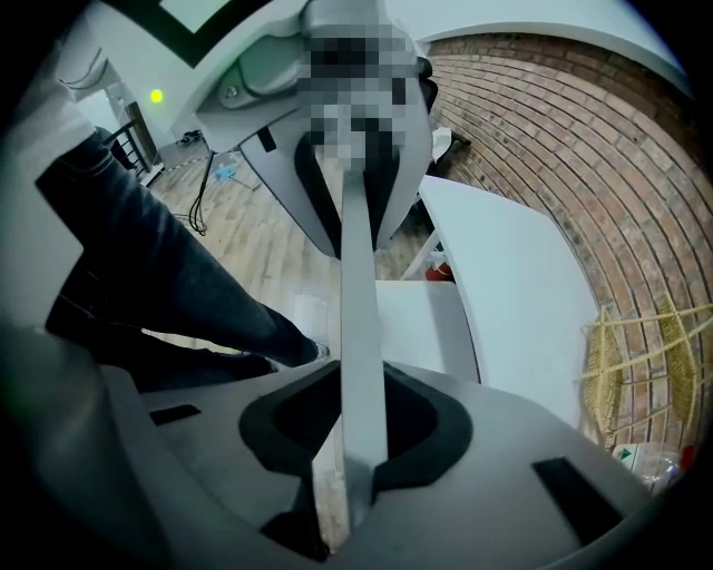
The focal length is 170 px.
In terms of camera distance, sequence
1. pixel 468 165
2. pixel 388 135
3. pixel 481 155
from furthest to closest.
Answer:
pixel 468 165
pixel 481 155
pixel 388 135

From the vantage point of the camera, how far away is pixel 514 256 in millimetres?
249

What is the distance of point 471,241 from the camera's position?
0.804ft

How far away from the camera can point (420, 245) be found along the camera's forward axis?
1.214 meters

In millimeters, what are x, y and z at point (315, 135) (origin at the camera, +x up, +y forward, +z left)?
(77, 72, 23)

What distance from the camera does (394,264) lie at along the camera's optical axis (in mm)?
1108

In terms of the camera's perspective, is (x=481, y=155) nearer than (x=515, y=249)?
No

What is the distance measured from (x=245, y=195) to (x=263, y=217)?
0.398m

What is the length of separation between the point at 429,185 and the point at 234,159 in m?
2.383

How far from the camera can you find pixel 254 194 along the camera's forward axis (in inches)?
49.44

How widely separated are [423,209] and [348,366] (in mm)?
1490

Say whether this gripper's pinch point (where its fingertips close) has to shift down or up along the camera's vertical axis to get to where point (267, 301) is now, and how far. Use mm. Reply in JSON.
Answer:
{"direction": "down", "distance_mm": 58}

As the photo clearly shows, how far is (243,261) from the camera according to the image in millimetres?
969

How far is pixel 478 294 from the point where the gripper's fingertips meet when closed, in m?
0.193

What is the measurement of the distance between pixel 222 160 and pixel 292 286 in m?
1.812

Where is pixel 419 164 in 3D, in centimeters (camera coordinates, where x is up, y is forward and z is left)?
(7.0, 8.6, -3.6)

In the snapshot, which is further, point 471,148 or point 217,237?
point 217,237

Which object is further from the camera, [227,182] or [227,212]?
[227,182]

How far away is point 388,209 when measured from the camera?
0.349 feet

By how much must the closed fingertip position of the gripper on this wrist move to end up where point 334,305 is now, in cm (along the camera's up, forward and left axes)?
(-8.3, 84.1, 13.1)

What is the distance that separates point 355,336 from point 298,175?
0.302 ft

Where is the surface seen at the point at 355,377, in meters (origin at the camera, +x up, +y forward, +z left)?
(-0.041, 0.067, 0.001)

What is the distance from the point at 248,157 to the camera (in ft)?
0.236

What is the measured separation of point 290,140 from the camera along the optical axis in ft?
0.227

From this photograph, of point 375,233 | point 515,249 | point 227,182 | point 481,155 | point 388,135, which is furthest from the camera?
point 227,182

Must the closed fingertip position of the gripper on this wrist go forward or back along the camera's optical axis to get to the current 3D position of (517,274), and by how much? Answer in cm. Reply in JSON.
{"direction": "forward", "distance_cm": 12.3}

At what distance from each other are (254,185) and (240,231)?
1.948 feet
